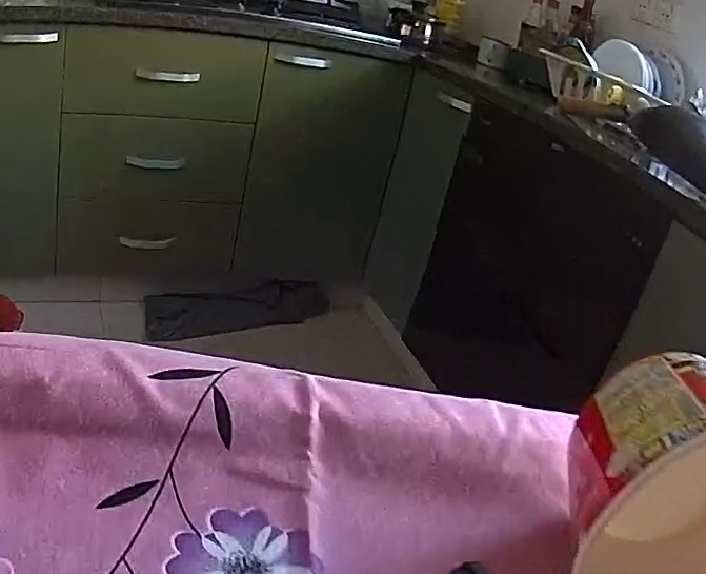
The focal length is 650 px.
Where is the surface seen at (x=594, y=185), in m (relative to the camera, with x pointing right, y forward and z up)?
(0.442, 1.105, 0.189)

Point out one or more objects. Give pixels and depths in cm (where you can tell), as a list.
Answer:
- cup (703, 532)
- cloth (71, 543): 21.8 cm

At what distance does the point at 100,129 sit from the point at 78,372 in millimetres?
1269

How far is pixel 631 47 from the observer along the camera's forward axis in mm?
1446

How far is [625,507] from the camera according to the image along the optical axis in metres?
0.216

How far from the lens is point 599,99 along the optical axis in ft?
4.223

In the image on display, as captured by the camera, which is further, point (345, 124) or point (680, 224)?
point (345, 124)

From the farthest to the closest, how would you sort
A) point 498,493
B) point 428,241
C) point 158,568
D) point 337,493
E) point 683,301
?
point 428,241
point 683,301
point 498,493
point 337,493
point 158,568

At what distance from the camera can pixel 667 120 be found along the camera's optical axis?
106.0 centimetres

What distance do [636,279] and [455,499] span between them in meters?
0.849

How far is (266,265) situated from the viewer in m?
1.739

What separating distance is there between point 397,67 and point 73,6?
0.794 metres

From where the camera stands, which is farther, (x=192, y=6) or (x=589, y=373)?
(x=192, y=6)

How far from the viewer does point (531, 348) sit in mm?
1251

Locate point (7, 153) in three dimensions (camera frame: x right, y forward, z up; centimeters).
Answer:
(-76.9, 132.4, 33.5)

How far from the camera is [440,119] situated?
5.011 feet

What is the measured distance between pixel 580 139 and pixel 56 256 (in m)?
1.225

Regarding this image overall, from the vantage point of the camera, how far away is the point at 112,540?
0.226 meters
